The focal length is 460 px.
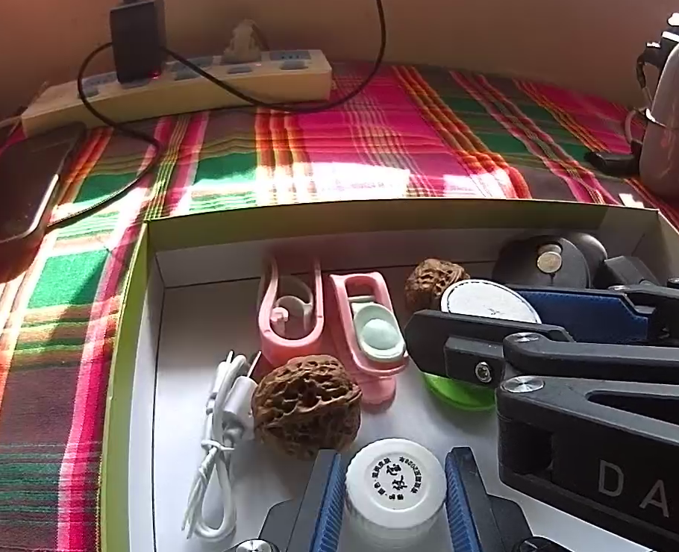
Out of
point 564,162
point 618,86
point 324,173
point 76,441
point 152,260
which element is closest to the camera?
point 76,441

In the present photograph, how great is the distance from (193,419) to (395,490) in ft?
0.23

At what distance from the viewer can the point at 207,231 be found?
0.17 meters

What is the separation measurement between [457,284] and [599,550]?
9.9cm

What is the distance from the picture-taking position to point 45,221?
209 millimetres

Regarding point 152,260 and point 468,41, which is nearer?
point 152,260

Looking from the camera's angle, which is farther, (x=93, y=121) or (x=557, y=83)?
(x=557, y=83)

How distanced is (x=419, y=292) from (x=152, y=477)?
10.7cm

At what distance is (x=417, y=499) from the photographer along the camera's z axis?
100 millimetres

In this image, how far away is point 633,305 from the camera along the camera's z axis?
0.12 m

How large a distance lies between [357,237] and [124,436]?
4.41 inches

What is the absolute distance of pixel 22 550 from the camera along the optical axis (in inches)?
3.95

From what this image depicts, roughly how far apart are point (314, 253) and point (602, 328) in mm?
109

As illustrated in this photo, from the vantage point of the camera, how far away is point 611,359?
7.1cm

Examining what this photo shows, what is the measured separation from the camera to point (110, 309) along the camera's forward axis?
0.570ft

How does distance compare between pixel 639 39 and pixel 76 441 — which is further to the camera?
pixel 639 39

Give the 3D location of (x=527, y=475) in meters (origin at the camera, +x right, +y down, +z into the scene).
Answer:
(0.030, 0.032, 0.065)

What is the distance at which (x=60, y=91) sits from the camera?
32.5 cm

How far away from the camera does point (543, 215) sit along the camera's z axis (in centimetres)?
18.7

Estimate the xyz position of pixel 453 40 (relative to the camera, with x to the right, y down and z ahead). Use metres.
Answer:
(0.112, -0.257, 0.438)

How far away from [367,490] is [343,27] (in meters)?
0.44

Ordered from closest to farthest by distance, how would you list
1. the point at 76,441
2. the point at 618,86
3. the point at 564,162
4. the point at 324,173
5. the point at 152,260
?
1. the point at 76,441
2. the point at 152,260
3. the point at 324,173
4. the point at 564,162
5. the point at 618,86

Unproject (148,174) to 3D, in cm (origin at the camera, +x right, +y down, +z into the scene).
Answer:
(-11.4, -6.3, 25.4)
